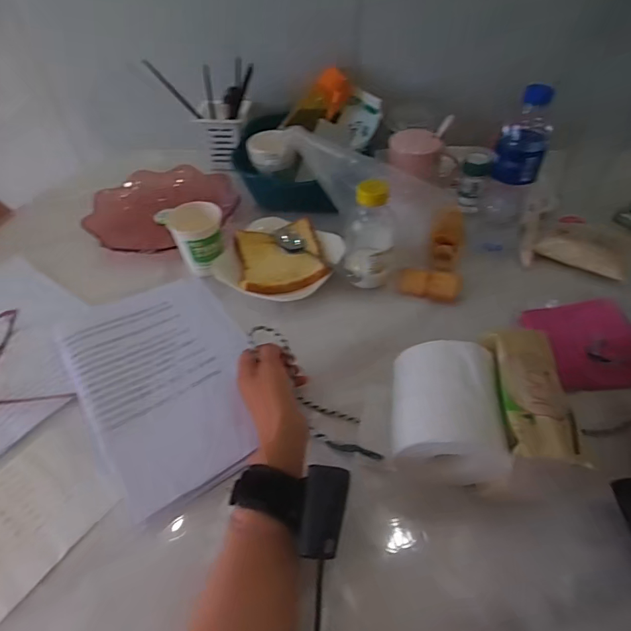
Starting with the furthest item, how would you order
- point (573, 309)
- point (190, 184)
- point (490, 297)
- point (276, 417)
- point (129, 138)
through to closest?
point (129, 138), point (190, 184), point (490, 297), point (573, 309), point (276, 417)

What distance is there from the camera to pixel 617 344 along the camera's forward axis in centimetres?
47.5

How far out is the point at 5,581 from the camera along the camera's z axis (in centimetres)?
37.8

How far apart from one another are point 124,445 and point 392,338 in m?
0.337

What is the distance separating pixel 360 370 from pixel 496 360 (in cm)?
18.1

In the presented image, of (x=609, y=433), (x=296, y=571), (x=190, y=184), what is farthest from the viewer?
(x=190, y=184)

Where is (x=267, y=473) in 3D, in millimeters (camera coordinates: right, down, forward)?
(-41, 133, 370)

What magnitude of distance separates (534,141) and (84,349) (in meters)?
0.596

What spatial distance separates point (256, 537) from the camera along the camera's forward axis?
0.352 metres

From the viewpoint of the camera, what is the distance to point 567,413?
0.372 metres

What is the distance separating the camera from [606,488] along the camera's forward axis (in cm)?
38.4

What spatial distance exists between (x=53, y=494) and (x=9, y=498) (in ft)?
0.138

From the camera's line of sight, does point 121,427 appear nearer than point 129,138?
Yes

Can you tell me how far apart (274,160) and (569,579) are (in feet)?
2.001

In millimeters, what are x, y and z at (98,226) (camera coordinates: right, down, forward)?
(-347, -143, 701)

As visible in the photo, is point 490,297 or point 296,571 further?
point 490,297

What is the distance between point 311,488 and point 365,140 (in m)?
0.574

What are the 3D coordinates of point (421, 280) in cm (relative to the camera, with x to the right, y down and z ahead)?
(14.9, -4.9, 61.6)

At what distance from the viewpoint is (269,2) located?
69.3 cm

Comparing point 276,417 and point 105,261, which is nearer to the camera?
point 276,417

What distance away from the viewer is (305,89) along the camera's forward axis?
30.78 inches

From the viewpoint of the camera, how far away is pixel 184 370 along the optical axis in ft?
1.735

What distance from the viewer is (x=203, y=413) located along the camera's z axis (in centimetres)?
48.5
